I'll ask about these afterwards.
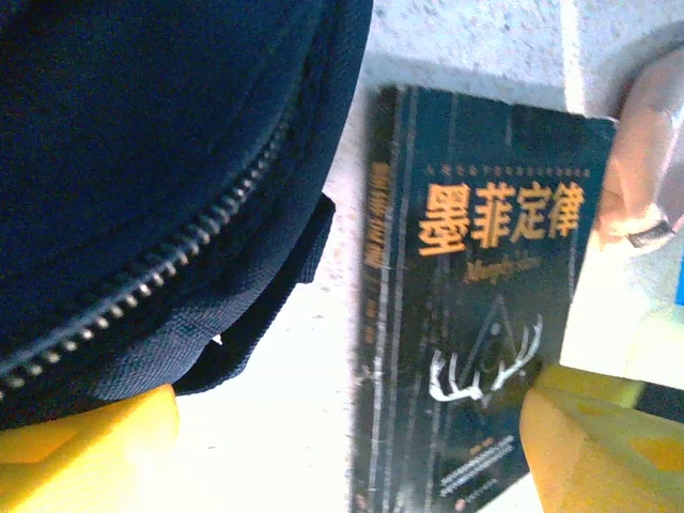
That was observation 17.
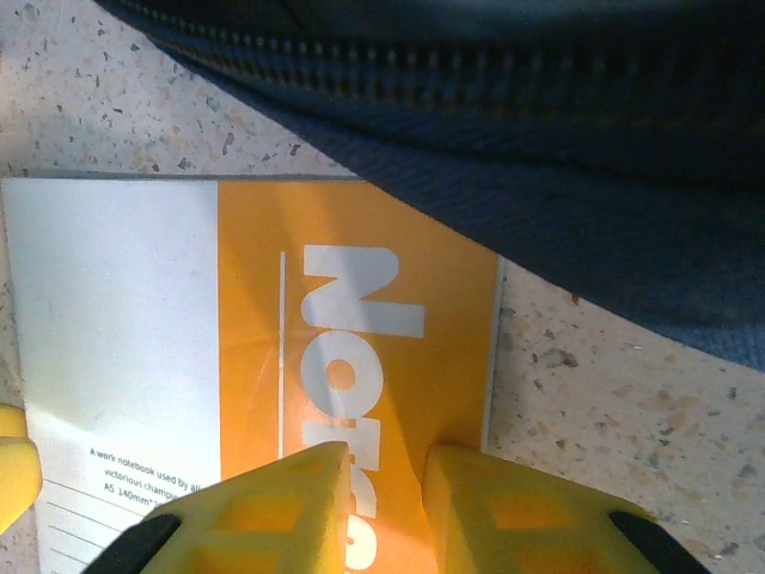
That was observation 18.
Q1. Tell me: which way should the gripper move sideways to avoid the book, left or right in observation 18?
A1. right

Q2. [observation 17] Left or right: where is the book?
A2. right

